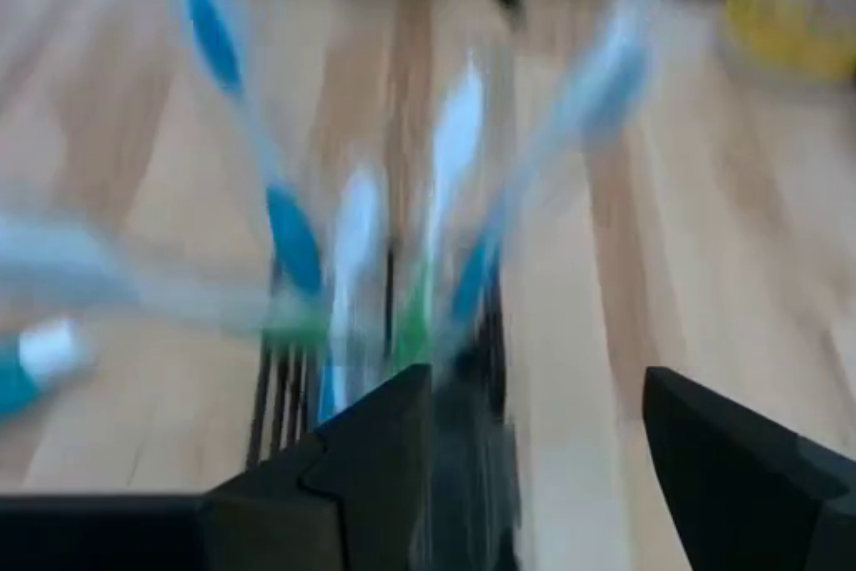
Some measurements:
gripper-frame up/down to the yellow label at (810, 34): up: 3.7 inches
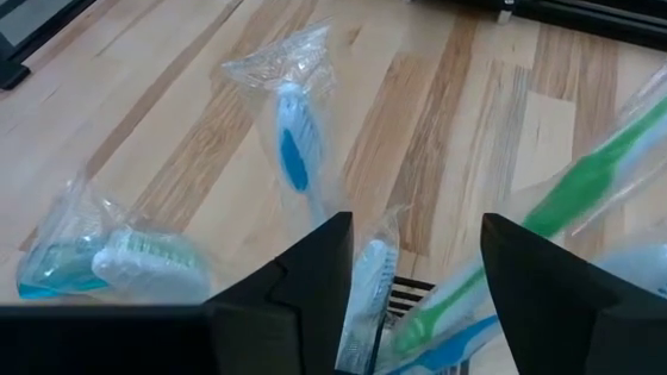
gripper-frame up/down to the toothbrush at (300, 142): up: 1.0 inches
